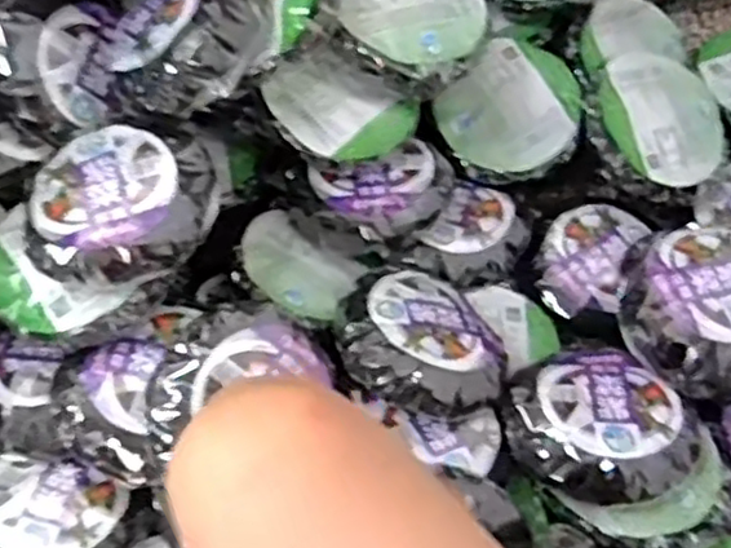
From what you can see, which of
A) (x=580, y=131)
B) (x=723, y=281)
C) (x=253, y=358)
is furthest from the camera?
(x=580, y=131)

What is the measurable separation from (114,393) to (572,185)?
1.775 ft

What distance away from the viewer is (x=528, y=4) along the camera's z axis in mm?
918

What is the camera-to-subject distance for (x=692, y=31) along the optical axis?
1034 mm

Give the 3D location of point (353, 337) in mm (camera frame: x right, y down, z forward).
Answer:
(-11, 55, 728)

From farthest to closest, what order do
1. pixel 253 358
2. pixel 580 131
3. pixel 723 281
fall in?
1. pixel 580 131
2. pixel 723 281
3. pixel 253 358

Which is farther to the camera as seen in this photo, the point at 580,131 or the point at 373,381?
the point at 580,131

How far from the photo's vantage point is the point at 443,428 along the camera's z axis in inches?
28.86

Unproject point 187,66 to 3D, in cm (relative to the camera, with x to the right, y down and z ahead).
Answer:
(-14.0, -16.3, 66.6)

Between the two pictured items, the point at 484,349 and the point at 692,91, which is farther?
the point at 692,91

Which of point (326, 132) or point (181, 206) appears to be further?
point (326, 132)

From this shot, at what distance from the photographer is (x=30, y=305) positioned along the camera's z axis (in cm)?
70.6

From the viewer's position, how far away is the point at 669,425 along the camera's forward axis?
71.7 centimetres

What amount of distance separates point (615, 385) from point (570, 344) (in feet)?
0.38

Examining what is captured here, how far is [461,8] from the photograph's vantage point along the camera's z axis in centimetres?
80.5

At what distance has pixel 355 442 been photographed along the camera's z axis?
0.41 m

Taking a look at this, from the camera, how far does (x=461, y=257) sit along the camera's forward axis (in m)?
0.84

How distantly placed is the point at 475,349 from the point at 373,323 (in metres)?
0.09

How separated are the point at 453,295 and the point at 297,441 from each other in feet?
1.38

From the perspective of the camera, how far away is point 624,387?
0.74 meters

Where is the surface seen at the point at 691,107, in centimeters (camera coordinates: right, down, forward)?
(33.8, -17.2, 87.9)

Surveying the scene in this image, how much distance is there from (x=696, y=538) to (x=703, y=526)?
0.01m

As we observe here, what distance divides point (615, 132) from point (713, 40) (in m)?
0.30
